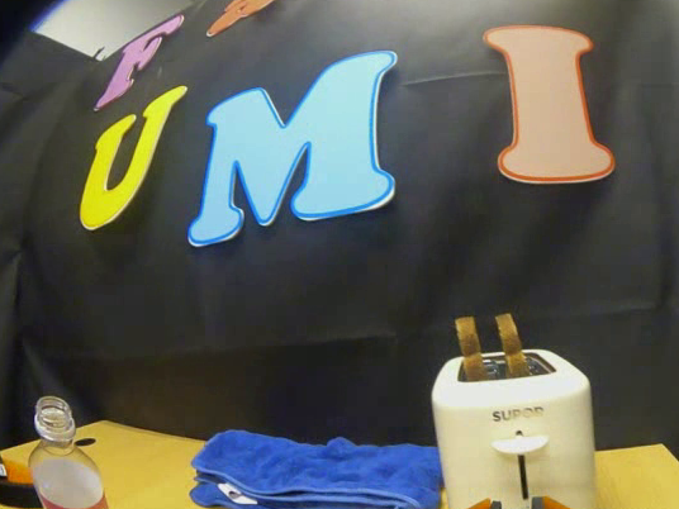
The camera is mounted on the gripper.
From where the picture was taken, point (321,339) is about 54 cm away.
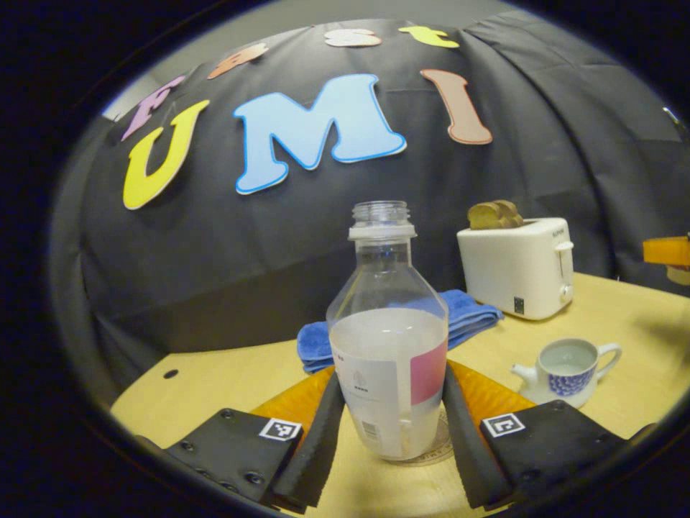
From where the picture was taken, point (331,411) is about 8 cm away.
